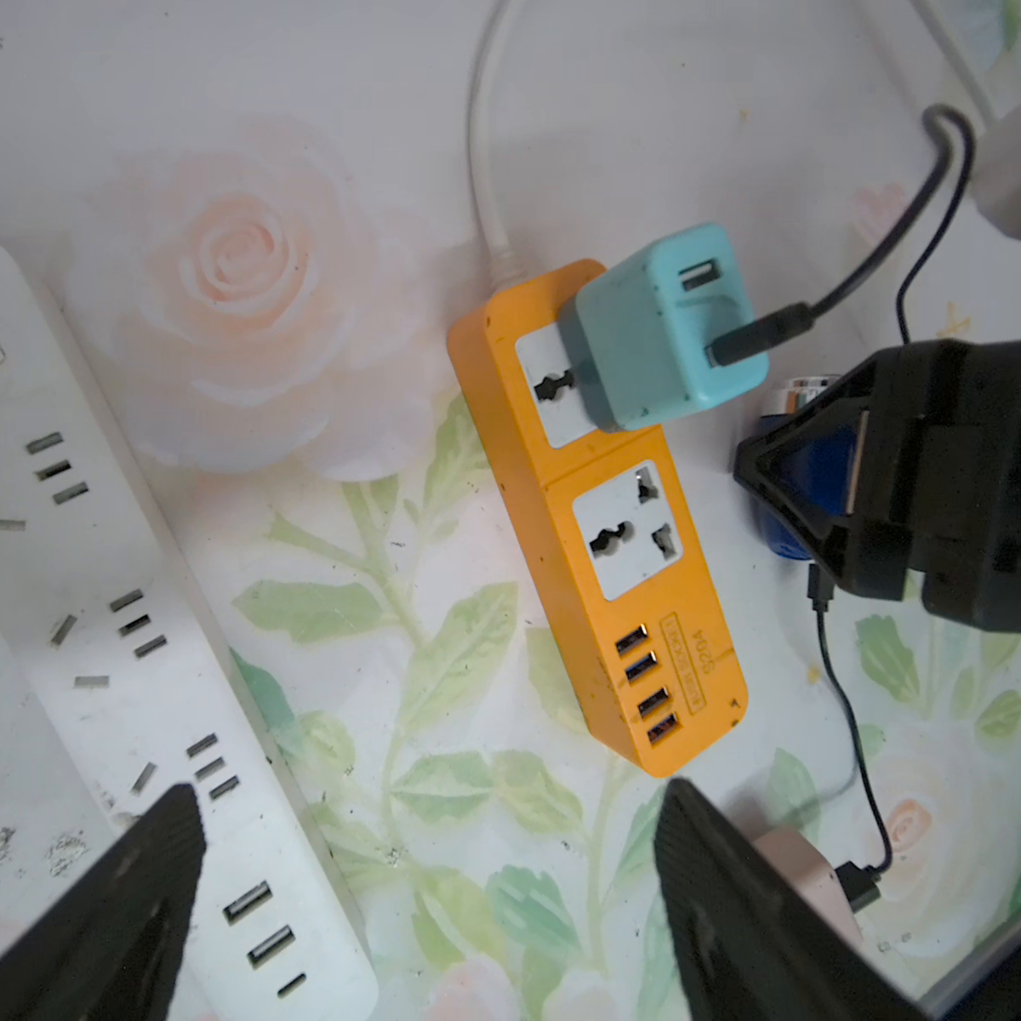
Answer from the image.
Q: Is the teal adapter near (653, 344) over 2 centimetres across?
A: Yes
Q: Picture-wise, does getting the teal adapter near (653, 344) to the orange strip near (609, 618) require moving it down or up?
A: down
